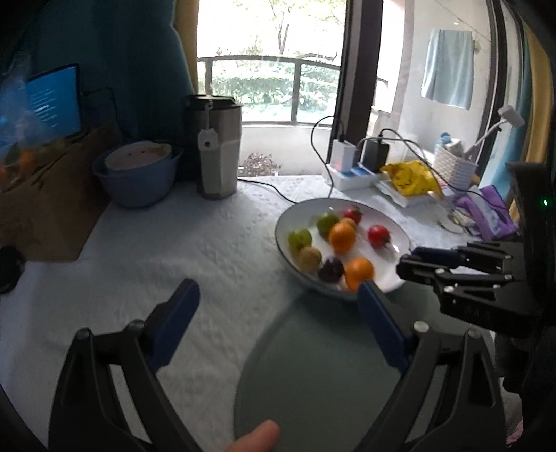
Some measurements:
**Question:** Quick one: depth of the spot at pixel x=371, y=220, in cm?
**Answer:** 29.8 centimetres

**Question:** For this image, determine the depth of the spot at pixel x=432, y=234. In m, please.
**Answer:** 0.305 metres

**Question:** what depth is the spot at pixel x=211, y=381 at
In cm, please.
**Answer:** 13.5 centimetres

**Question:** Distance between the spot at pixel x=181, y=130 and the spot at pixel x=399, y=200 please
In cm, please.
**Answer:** 40.8 centimetres

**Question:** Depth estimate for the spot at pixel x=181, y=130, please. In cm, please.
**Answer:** 29.4 centimetres

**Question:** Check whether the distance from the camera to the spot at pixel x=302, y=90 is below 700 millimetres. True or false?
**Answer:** false

